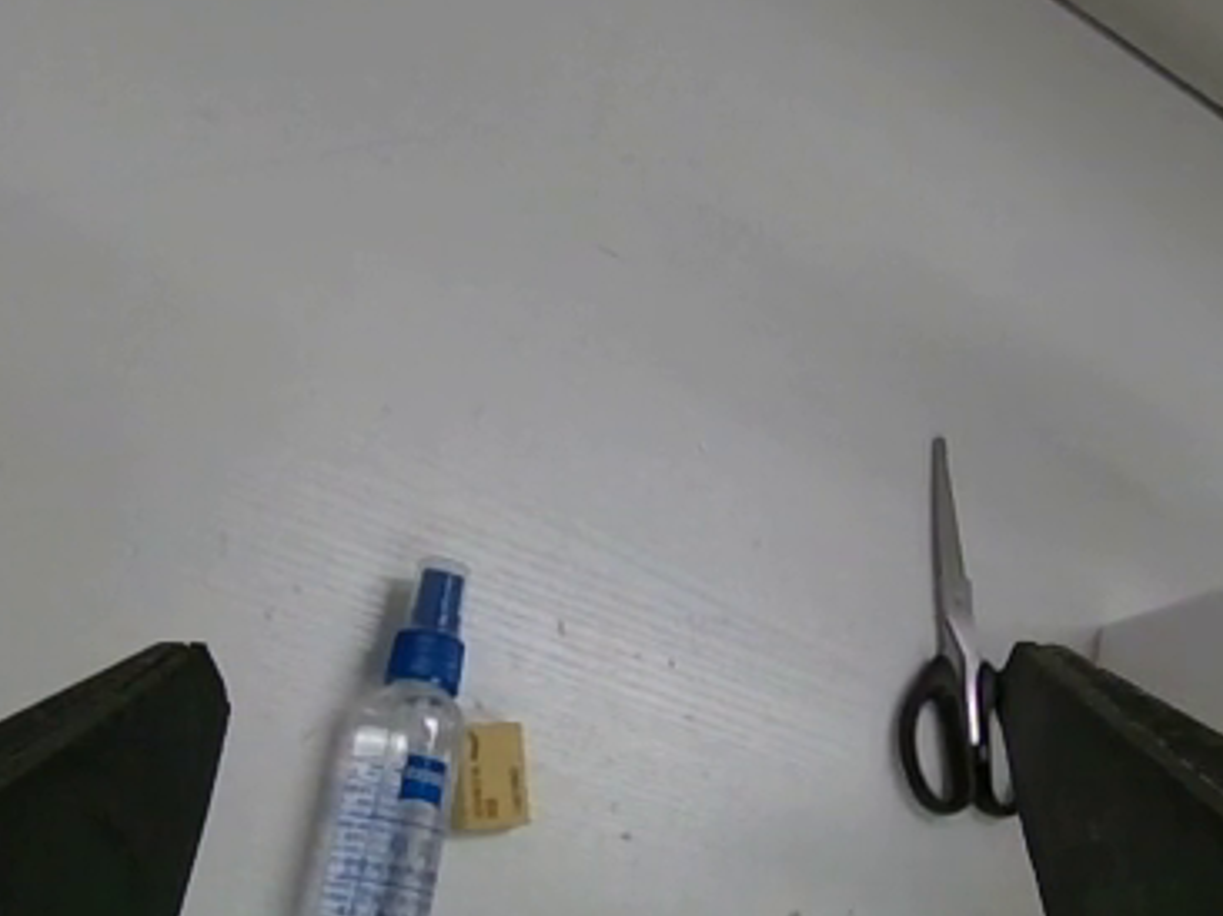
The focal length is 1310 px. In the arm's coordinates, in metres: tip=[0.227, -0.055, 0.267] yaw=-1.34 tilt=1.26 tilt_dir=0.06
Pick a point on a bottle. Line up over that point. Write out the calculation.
Bottle: at (379, 827)
Going straight down, the gripper lands at: (212, 856)
Offset right in the picture ≈ 0.039 m
Offset up in the picture ≈ 0.007 m
Picture right, in the arm's axes = (cos(yaw), sin(yaw)) = (cos(-1.34), sin(-1.34)) = (0.229, -0.973)
Picture up, in the arm's axes = (-sin(yaw), cos(yaw)) = (0.973, 0.229)
Move = offset right * picture right + offset up * picture up = 0.039 * (0.229, -0.973) + 0.007 * (0.973, 0.229) = (0.016, -0.036) m
Goal = tip + move = (0.227, -0.055) + (0.016, -0.036) = (0.243, -0.091) m
Length of the move = sqrt(0.016^2 + (-0.036)^2) = 0.039 m
Already lined up (within 0.02 m)? 0.039 >= 0.02, so no
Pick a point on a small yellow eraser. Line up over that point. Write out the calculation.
Small yellow eraser: at (492, 800)
Going straight down, the gripper lands at: (212, 856)
Offset right in the picture ≈ 0.081 m
Offset up in the picture ≈ 0.019 m
Picture right, in the arm's axes = (cos(yaw), sin(yaw)) = (cos(-1.34), sin(-1.34)) = (0.229, -0.973)
Picture up, in the arm's axes = (-sin(yaw), cos(yaw)) = (0.973, 0.229)
Move = offset right * picture right + offset up * picture up = 0.081 * (0.229, -0.973) + 0.019 * (0.973, 0.229) = (0.037, -0.074) m
Goal = tip + move = (0.227, -0.055) + (0.037, -0.074) = (0.264, -0.129) m
Length of the move = sqrt(0.037^2 + (-0.074)^2) = 0.083 m
Already lined up (within 0.02 m)? 0.083 >= 0.02, so no
